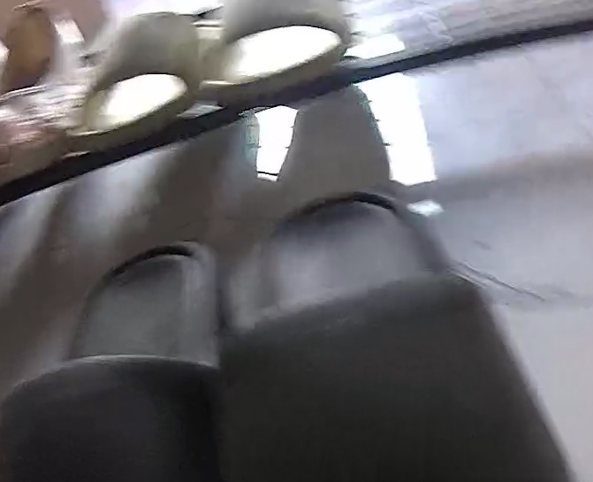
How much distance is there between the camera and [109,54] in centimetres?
45.9

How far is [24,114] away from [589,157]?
0.375 meters

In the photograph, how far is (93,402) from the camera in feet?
0.678

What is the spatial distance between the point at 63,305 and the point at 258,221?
0.136m

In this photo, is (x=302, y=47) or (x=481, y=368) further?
(x=302, y=47)

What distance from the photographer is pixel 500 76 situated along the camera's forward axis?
45.6 cm

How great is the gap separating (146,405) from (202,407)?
1.9 centimetres

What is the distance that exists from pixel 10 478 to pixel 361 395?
12.1 cm

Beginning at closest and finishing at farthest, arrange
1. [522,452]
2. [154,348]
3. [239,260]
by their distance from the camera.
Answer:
[522,452] → [154,348] → [239,260]

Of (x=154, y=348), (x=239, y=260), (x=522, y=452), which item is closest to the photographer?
(x=522, y=452)

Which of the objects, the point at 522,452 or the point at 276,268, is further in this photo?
the point at 276,268

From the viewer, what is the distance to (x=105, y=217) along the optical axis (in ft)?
1.567

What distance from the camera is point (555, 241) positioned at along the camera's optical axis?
11.98 inches

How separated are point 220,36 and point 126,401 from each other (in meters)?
0.307

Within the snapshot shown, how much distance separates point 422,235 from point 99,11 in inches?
38.82

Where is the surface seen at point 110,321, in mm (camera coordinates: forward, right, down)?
(329, -96, 39)

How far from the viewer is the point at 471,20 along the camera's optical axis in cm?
56.1

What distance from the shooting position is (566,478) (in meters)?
0.169

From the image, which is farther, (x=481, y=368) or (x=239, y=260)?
(x=239, y=260)

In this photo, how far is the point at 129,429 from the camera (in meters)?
0.202

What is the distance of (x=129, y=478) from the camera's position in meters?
0.192

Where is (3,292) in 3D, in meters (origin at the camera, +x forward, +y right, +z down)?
(0.449, -0.214, 0.031)

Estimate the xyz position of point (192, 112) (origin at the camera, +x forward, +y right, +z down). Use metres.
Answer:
(0.428, -0.068, -0.086)
